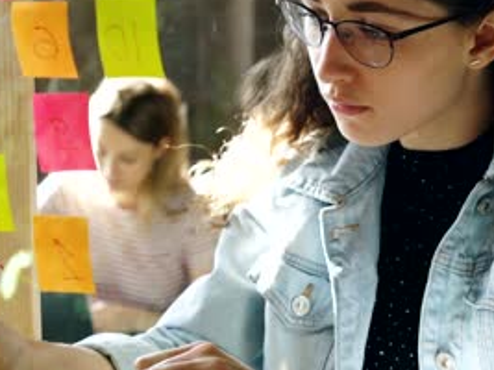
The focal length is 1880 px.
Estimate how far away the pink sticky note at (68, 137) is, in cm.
182.1
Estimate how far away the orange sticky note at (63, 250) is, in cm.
184.0
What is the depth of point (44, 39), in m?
1.813
